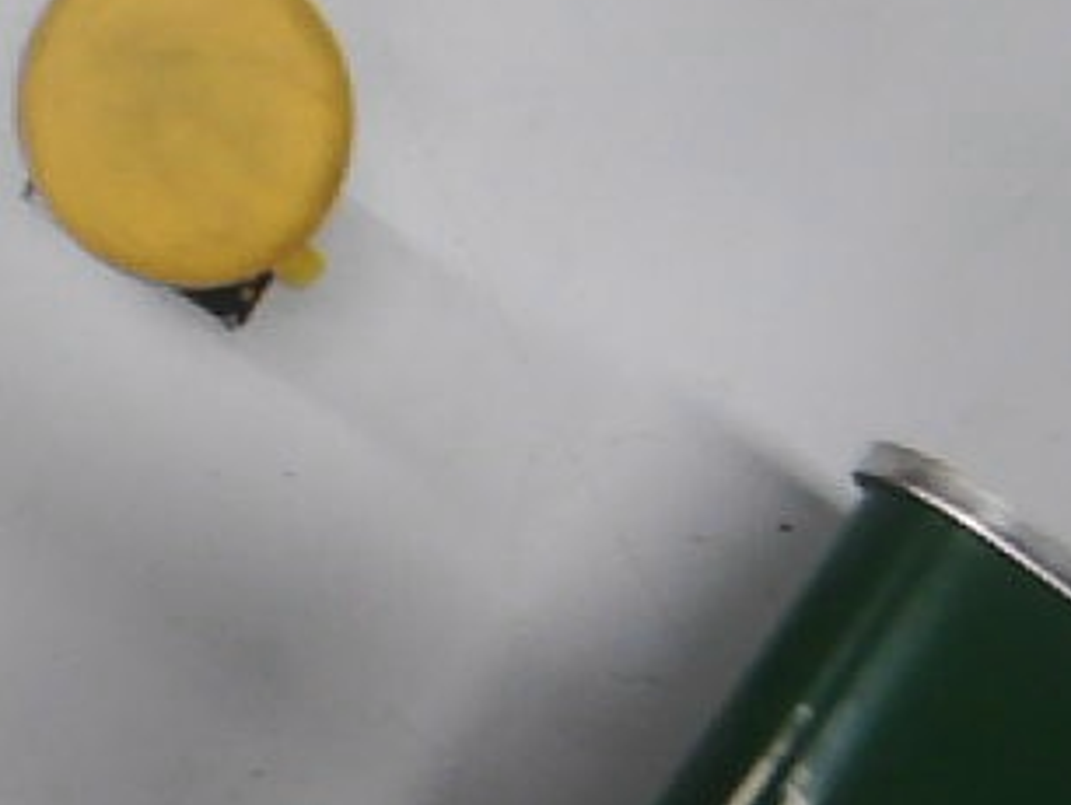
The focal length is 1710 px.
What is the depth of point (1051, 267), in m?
0.284
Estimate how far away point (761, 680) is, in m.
0.220
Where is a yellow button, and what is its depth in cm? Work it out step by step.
Location: (187, 110)
Opposite edges: (25, 58), (344, 165)
Size in pixels = √((344 - 25)² + (165 - 58)²) = 336 px
True size ≈ 3.8 cm
Depth = focal length × true size / size in pixels = 1710 × 3.8 / 336 = 19.3 cm
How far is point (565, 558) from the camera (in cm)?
28.0
